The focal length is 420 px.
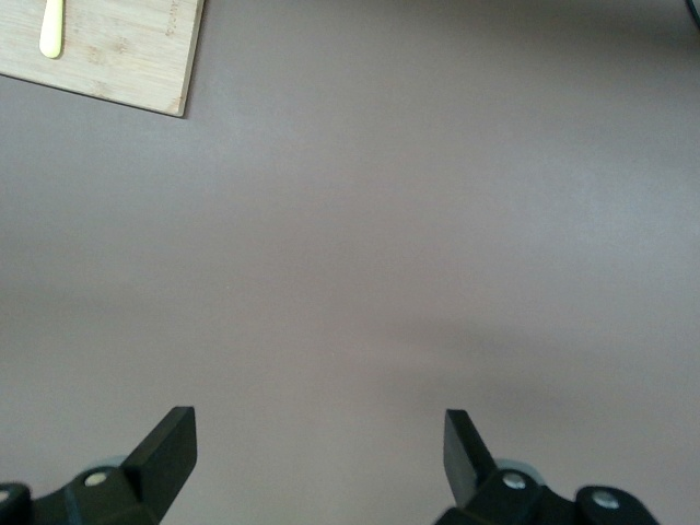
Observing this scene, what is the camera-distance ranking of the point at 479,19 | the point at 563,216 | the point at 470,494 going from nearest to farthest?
the point at 470,494 → the point at 479,19 → the point at 563,216

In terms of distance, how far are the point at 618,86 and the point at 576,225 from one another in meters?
0.18

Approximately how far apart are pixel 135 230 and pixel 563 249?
577 mm

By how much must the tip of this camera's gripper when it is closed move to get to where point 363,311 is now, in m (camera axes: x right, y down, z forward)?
(0.026, 0.004, 0.416)

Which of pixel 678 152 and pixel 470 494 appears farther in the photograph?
pixel 678 152

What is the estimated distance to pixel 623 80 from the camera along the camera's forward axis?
1.786 ft

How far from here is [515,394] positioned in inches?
23.57

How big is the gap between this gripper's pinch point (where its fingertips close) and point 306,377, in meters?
0.44

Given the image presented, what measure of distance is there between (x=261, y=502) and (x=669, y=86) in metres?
0.80

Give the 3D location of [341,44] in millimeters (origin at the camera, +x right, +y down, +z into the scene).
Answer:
(-14, -278, 532)

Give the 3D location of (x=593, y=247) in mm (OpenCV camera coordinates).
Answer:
(328, -23, 573)

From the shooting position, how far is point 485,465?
115mm

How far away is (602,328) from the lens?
1.930 ft

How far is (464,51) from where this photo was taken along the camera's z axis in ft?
1.76

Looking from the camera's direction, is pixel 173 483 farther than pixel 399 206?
No

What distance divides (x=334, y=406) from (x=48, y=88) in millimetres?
561

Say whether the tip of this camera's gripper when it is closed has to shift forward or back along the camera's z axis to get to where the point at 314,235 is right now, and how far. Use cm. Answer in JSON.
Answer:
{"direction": "forward", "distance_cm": 40.1}

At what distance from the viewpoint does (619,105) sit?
21.59 inches

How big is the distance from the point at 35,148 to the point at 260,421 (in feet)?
1.54

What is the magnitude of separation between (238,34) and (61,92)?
0.782 ft

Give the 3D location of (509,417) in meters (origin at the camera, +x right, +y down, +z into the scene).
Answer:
(0.224, 0.219, 0.603)

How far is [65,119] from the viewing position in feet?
1.77

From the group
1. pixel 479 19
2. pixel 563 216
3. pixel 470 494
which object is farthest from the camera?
pixel 563 216

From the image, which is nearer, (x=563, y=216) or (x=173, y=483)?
(x=173, y=483)

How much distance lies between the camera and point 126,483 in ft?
0.38

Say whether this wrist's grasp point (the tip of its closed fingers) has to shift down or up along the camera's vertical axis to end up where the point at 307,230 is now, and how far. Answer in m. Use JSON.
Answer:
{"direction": "up", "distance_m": 0.105}

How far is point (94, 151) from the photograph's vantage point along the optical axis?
1.787ft
